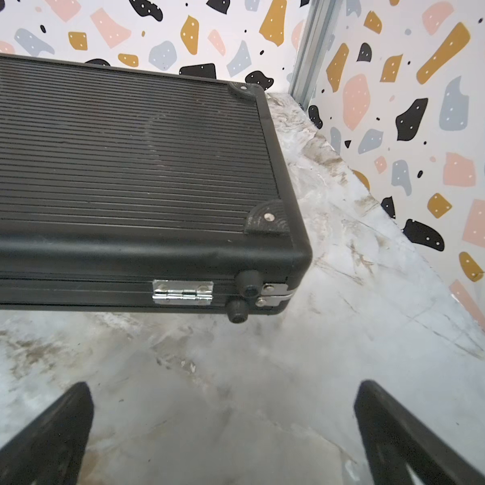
In the camera's picture, would you move the gripper up or down to point at the black latched case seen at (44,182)?
Up
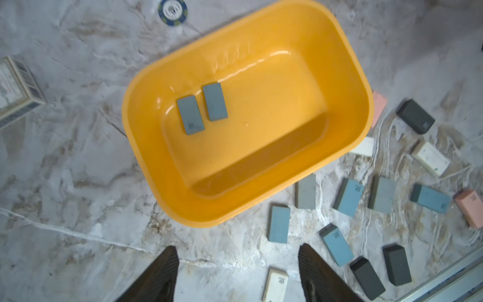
In the camera's picture, would you move the gripper up or down to point at the cream eraser seen at (275,287)?
Down
